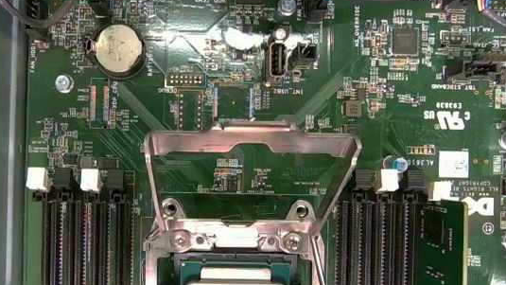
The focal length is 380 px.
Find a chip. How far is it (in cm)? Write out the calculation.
Location: (406, 36)
Edge pixels: (405, 28), (405, 55)
Apparent size = 55 − 28 = 27 px
Real size ≈ 1.1 cm
Distance from the camera = focal length × real size / apparent size = 380 × 1.1 / 27 = 15.5 cm
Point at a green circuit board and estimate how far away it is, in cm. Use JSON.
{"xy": [375, 84], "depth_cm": 16.1}
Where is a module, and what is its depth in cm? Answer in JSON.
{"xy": [412, 79], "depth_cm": 16.1}
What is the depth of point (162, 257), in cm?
15.8
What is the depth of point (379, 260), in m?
0.16
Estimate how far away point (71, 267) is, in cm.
15.6
